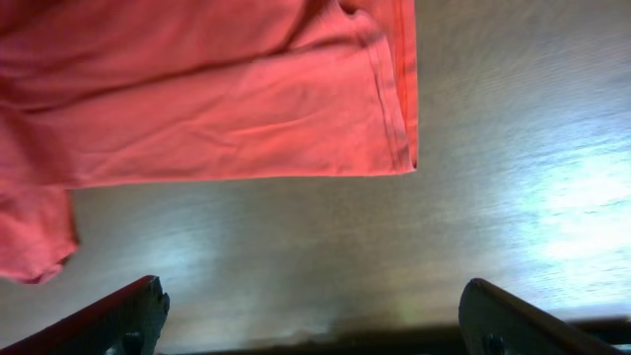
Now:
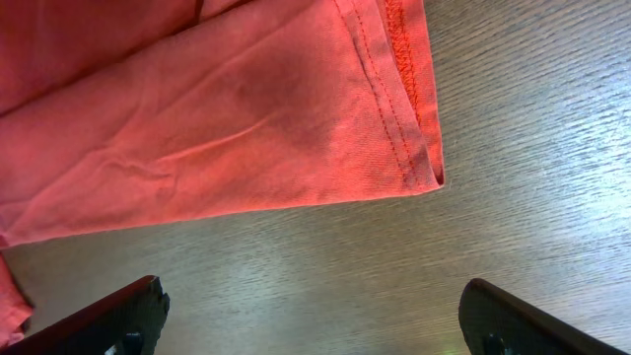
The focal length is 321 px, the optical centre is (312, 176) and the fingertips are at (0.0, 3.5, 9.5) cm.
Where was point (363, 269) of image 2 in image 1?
[356, 228]
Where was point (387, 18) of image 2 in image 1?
[396, 68]
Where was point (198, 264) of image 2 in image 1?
[234, 215]
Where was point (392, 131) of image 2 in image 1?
[390, 134]
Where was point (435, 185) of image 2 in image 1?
[411, 169]
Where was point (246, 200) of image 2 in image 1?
[288, 168]
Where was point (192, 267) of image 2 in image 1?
[229, 218]
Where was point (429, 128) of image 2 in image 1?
[411, 135]
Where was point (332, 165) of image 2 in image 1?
[350, 150]
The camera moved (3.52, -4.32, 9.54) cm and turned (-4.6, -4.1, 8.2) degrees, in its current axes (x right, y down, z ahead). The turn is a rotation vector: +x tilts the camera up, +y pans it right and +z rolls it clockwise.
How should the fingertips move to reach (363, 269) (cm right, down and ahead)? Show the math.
Same point in image 1: (356, 228)
Lens distortion: small
Without the rotation = (356, 228) rotated by (4.6, 4.1, -8.2) degrees = (384, 194)
Parallax in y = 194 − 269 = -75 px
Pixels from centre = 194 − 176 = 18 px
Depth = (focal length × move down − pixels from centre × move ahead) ÷ parallax = (321 × (-4.32) − 18 × 9.54) ÷ (-75) = (-1386.72 − 171.72) ÷ (-75) = -1558.44 ÷ (-75) = 20.8 cm
Right of the camera = (x − centre x) × depth ÷ focal length = (363 − 312) × 20.8 ÷ 321 = 3.3 cm
Down from the camera = (y − centre y) × depth ÷ focal length = (269 − 176) × 20.8 ÷ 321 = 6.0 cm
Offset = (right, down, depth) − fingertips = (3.3, 6.0, 20.8) − (0.0, 3.5, 9.5) = (3.3, 2.5, 11.3) cm
If I closed now, would that point be between the fingertips? no
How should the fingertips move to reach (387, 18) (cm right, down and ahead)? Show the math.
Same point in image 1: (396, 68)
Lens distortion: small
Without the rotation = (396, 68) rotated by (4.6, 4.1, -8.2) degrees = (405, 23)
Parallax in x = 405 − 387 = 18 px
Pixels from centre = 405 − 312 = 93 px
Depth = (focal length × move right − pixels from centre × move ahead) ÷ parallax = (321 × 3.52 − 93 × 9.54) ÷ 18 = (1129.92 − 887.22) ÷ 18 = 242.7 ÷ 18 = 13.5 cm
Right of the camera = (x − centre x) × depth ÷ focal length = (387 − 312) × 13.5 ÷ 321 = 3.2 cm
Down from the camera = (y − centre y) × depth ÷ focal length = (18 − 176) × 13.5 ÷ 321 = -6.6 cm
Offset = (right, down, depth) − fingertips = (3.2, -6.6, 13.5) − (0.0, 3.5, 9.5) = (3.2, -10.1, 4.0) cm
If I closed now, would that point be between the fingertips? no
